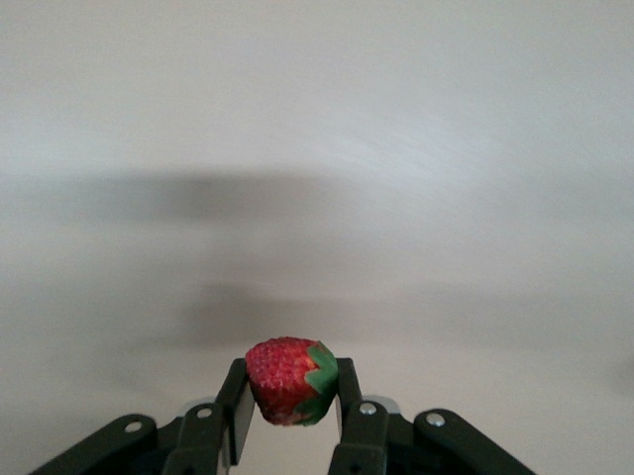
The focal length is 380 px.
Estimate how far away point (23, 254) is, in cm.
24.3
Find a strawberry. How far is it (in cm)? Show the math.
Pixel: (289, 380)
Opposite edges: (291, 337), (291, 425)
Apparent size = 425 − 337 = 88 px
True size ≈ 3.1 cm
Distance = focal length × true size / apparent size = 380 × 3.1 / 88 = 13.4 cm
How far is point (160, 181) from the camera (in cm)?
23.5
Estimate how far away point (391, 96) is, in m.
0.23
